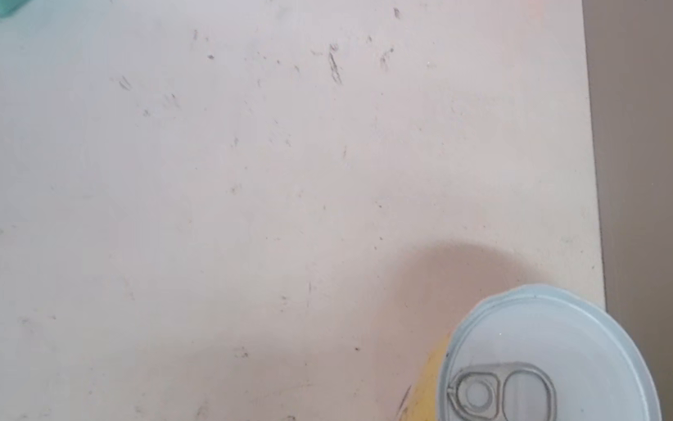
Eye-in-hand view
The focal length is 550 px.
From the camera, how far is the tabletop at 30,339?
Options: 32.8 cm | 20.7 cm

20.7 cm

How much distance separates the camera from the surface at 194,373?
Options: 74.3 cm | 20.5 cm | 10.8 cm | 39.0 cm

20.5 cm

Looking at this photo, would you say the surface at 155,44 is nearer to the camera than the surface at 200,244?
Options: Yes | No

No

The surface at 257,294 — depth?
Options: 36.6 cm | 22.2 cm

22.2 cm

